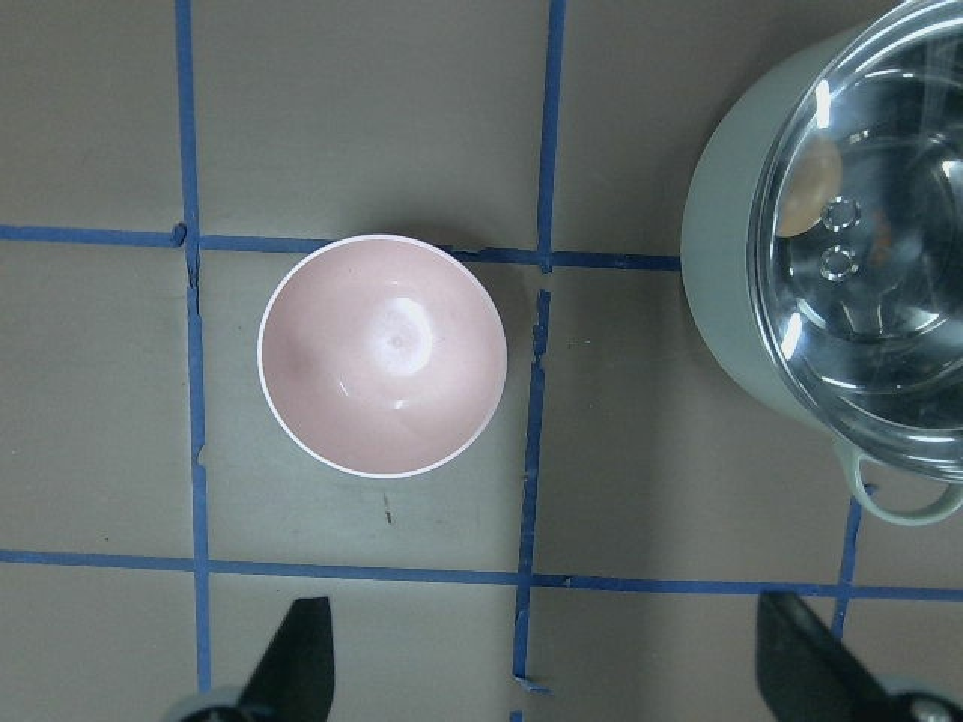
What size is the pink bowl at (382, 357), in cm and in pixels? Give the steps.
Physical size ≈ 14.8 cm
Edges: (272, 301), (494, 412)
Apparent size = √((494 - 272)² + (412 - 301)²) = 248 px
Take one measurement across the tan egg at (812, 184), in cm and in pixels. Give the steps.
Physical size ≈ 5.5 cm
Edges: (796, 233), (828, 139)
Apparent size = √((828 - 796)² + (233 - 139)²) = 99 px
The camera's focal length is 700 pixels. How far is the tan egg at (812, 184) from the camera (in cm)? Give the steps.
Distance = focal length · physical size / apparent size = 700 · 5.5 / 99 = 38.9 cm
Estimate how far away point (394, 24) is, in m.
0.444
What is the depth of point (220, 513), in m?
0.507
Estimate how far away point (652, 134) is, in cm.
45.7
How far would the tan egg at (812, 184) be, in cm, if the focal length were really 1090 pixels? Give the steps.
Distance = focal length · physical size / apparent size = 1090 · 5.5 / 99 = 60.6 cm
